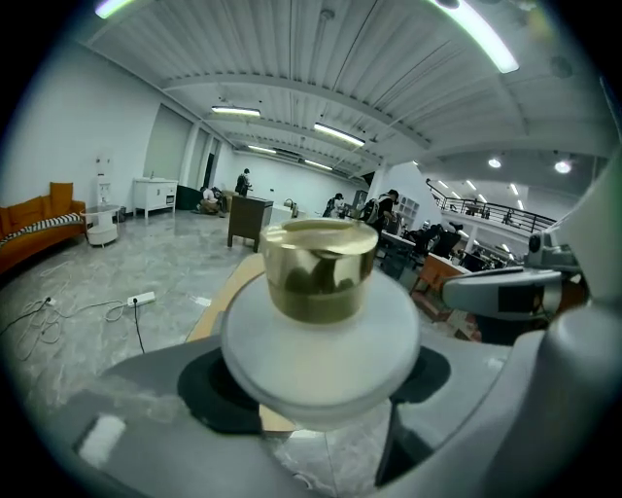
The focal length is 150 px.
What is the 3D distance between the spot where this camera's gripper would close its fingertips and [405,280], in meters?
2.905

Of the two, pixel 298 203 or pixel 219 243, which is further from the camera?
pixel 298 203

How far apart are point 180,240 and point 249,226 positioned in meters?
1.069

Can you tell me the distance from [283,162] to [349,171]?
236.1 cm

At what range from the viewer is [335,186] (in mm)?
5079

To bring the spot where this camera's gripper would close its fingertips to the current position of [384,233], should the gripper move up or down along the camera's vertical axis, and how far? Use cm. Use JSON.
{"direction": "up", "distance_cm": 41.2}

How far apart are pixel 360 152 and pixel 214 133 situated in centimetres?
443.2

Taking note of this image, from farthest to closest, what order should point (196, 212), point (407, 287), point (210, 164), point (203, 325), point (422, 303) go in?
1. point (210, 164)
2. point (196, 212)
3. point (407, 287)
4. point (422, 303)
5. point (203, 325)

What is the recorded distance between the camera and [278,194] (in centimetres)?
514.0

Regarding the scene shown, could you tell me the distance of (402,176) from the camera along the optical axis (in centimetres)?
376.8

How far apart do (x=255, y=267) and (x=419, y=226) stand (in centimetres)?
562.6

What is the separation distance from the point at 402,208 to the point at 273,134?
4.607 metres

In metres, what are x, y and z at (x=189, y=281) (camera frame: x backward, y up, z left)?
(-1.084, -0.270, 1.135)

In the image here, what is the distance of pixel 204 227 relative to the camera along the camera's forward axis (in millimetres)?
2387

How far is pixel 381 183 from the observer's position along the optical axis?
11.582 ft

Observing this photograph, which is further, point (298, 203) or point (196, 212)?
point (298, 203)

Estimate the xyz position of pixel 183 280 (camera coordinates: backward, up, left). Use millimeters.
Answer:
(-1066, -262, 1193)

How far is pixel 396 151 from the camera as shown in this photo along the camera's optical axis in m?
2.776

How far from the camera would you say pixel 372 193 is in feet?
12.138

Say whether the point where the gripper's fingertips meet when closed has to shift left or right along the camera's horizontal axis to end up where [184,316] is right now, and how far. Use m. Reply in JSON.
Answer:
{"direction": "left", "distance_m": 0.904}

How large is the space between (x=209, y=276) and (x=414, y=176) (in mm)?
5598

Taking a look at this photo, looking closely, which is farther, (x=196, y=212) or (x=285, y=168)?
(x=285, y=168)

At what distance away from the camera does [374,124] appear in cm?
216.0

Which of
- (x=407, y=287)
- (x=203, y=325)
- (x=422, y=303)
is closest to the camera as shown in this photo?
(x=203, y=325)

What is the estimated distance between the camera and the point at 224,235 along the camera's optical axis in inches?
90.20

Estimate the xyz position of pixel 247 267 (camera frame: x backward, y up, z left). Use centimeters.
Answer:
(-78.7, -9.1, 37.9)

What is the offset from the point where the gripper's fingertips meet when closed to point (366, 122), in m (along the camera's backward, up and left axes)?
(-2.040, 2.509, -0.986)
